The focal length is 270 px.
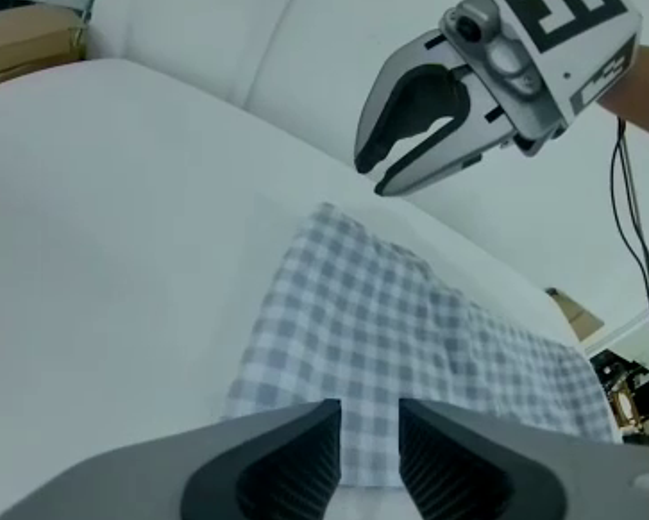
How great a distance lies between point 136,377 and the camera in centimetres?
14.0

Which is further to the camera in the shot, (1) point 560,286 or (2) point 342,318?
(1) point 560,286

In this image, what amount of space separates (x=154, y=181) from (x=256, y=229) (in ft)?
0.375

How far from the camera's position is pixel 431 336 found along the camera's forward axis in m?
0.249

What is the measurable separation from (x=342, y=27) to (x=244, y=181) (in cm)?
33.7

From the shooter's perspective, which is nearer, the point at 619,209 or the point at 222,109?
the point at 222,109

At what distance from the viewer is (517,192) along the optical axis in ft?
1.806

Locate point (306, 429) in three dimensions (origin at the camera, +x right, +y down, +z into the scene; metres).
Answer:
(-0.008, 0.057, 0.083)

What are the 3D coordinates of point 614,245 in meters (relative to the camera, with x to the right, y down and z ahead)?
(0.974, -0.061, 0.603)

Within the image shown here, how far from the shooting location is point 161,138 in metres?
0.301

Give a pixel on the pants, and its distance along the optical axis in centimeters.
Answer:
[385, 335], 22.6 centimeters

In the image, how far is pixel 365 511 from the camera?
12.9 cm

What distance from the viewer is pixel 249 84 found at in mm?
466

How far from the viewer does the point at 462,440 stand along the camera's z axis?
64mm

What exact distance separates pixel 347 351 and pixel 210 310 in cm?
10.6

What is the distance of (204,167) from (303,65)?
0.967 feet

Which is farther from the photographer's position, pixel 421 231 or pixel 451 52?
pixel 421 231

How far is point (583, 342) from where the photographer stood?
0.987 m
